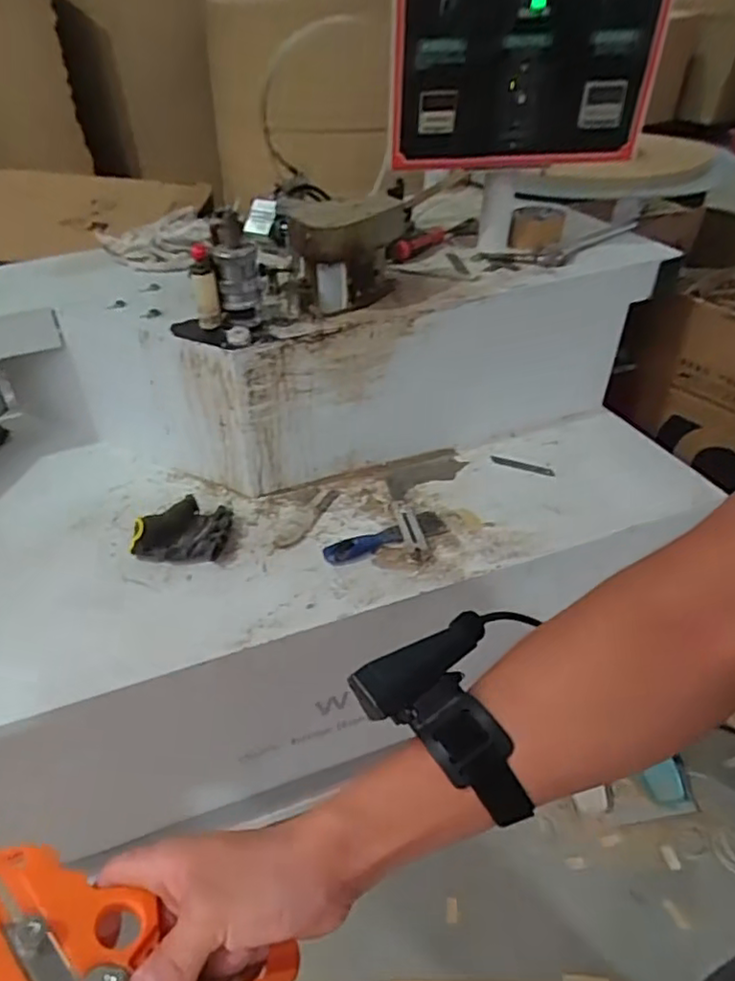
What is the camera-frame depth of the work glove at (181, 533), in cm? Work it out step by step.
Opposite edges: (133, 528), (233, 528)
Actual span parallel to the image plane ≈ 14.0 cm
Apparent span = 233 - 133 = 100 px
Focal length ≈ 640 px
Depth = focal length * actual span / apparent span = 640 * 14.0 / 100 = 89.6 cm
